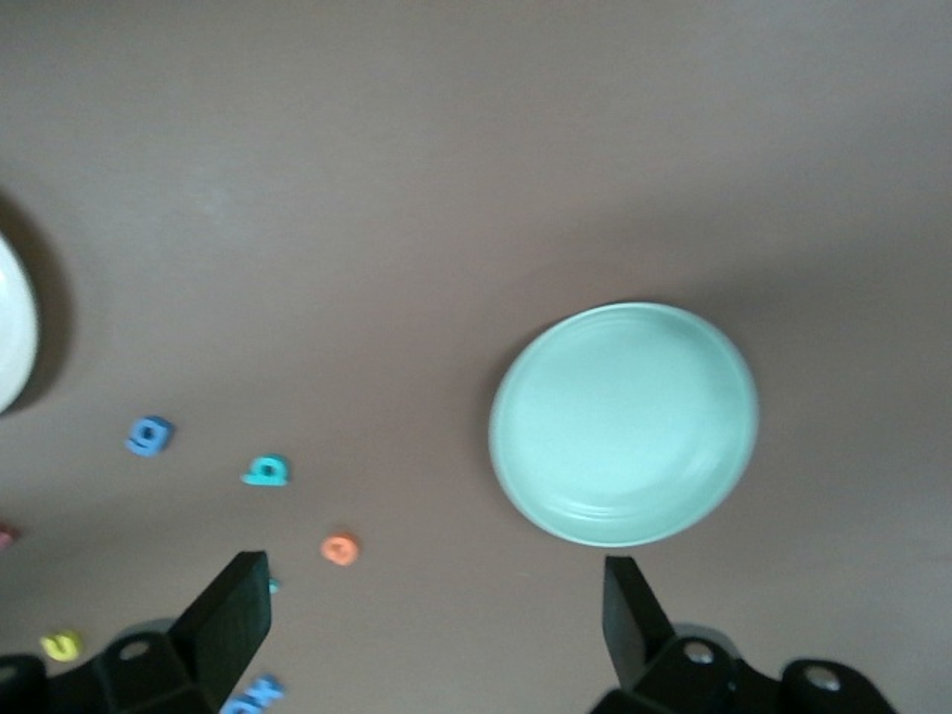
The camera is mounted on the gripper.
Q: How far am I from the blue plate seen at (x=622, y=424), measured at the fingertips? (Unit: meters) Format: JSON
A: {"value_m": 0.317}
